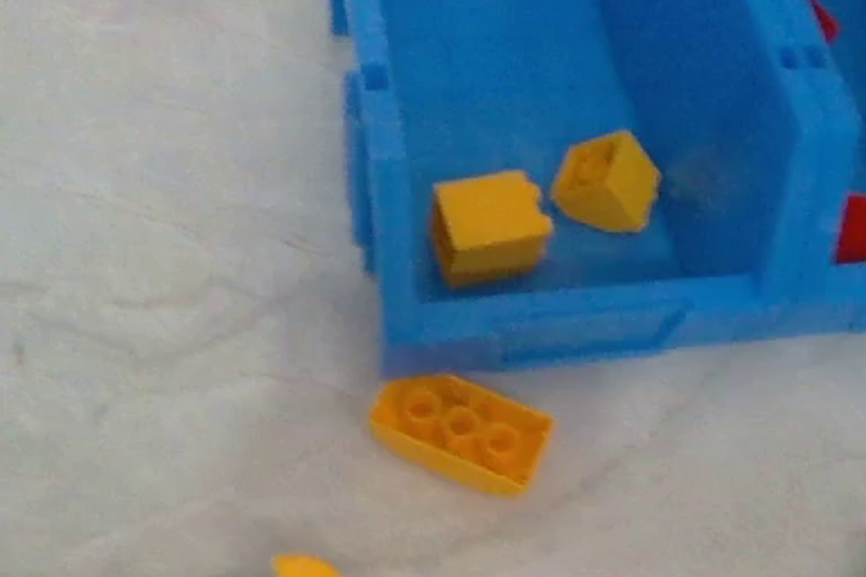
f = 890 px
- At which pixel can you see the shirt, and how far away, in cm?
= can't see any shirt
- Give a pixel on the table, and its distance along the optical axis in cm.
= (98,325), 35 cm
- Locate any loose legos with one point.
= (461,431)
